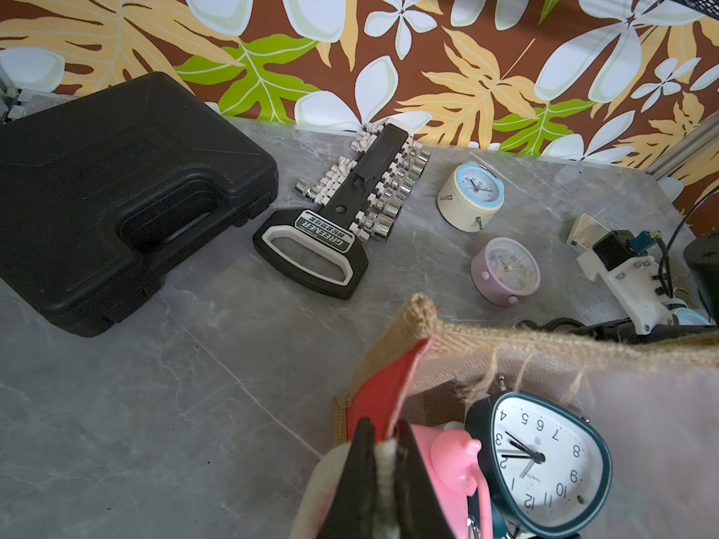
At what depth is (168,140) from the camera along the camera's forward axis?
32.1 cm

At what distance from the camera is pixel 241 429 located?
0.907 feet

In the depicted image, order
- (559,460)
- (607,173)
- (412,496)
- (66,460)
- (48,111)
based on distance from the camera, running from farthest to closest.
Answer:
(607,173)
(48,111)
(66,460)
(559,460)
(412,496)

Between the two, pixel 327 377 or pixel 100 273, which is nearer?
pixel 100 273

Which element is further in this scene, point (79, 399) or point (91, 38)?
point (91, 38)

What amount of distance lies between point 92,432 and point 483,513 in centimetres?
29.5

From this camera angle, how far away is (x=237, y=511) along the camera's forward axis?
0.821ft

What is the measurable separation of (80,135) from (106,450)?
0.264m

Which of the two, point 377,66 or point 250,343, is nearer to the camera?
point 250,343

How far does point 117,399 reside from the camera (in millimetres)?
270

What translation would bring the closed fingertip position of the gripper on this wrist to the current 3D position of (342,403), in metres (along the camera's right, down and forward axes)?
(-0.022, 0.072, 0.202)

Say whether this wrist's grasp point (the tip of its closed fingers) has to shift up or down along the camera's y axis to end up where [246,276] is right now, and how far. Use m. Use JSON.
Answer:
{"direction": "up", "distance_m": 0.042}

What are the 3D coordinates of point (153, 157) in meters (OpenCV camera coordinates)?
(-0.197, -0.102, 0.308)

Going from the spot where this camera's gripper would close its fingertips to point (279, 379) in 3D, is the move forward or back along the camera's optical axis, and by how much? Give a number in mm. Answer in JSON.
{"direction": "forward", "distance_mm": 205}

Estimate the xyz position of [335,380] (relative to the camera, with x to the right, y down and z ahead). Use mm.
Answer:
(-22, 105, 310)

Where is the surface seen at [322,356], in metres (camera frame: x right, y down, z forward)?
(-0.036, 0.085, 0.319)

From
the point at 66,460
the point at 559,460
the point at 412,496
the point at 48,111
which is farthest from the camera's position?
the point at 48,111

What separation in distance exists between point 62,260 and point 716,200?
3.467 ft

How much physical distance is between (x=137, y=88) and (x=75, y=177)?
0.125m

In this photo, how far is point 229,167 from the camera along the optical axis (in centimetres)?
32.2

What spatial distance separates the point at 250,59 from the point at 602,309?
0.605m

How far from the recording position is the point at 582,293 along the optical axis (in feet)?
1.429

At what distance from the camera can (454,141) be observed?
561 millimetres

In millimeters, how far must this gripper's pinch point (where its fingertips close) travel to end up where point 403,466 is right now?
23

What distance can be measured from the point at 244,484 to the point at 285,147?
37.8cm

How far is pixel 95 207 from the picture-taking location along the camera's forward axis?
0.898 feet

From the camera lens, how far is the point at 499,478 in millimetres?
188
